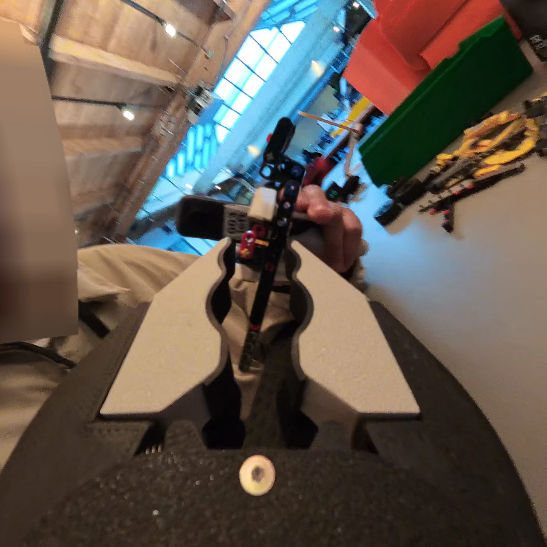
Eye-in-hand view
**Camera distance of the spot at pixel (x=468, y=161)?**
40.5 cm

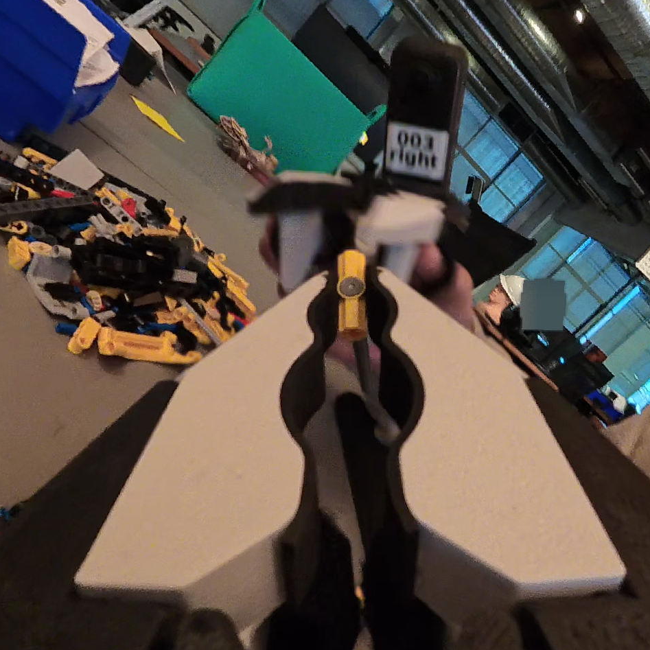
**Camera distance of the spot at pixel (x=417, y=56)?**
31.6 cm

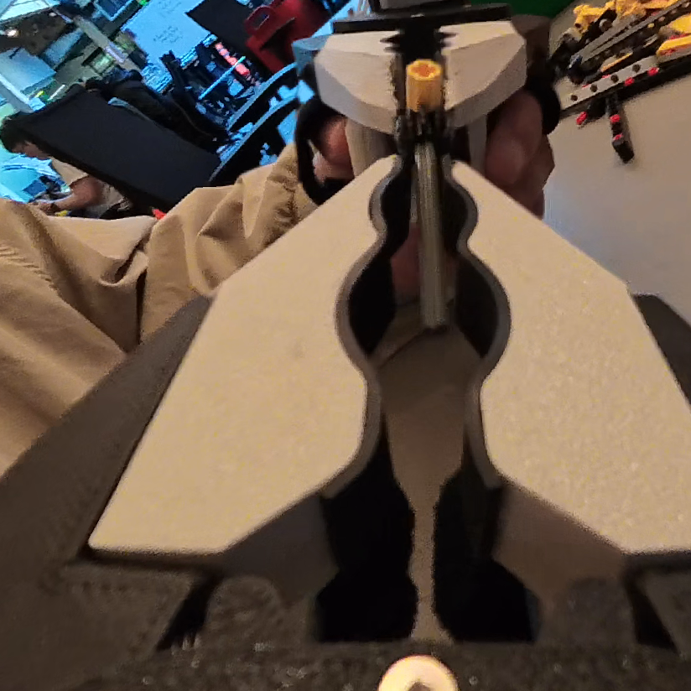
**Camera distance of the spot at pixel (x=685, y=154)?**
30.5 cm

